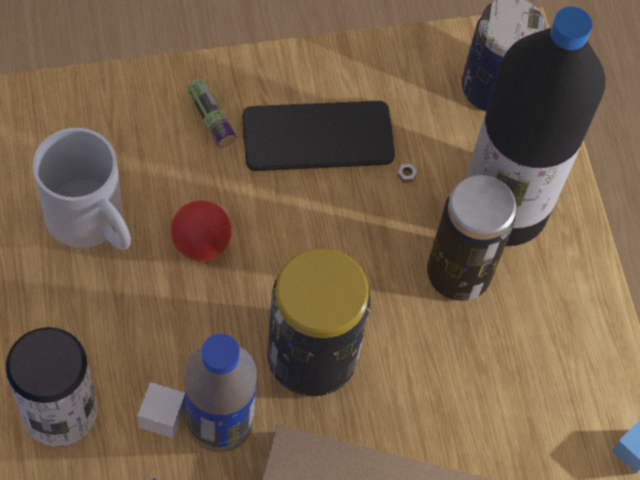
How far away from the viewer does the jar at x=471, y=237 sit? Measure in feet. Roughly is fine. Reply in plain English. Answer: 4 ft, roughly.
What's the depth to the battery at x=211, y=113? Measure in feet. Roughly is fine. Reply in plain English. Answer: 5 ft or so.
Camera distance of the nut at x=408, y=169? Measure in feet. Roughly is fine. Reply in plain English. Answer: It's about 5 ft away.
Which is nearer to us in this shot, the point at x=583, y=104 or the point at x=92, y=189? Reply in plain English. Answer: Should be the point at x=583, y=104.
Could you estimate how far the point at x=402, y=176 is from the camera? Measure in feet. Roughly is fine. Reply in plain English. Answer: Somewhere near 5 ft.
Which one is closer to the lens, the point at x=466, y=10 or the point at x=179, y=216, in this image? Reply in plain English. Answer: That's the point at x=179, y=216.
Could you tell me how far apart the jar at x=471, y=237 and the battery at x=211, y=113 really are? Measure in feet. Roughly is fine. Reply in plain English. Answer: Somewhere around 1 ft.
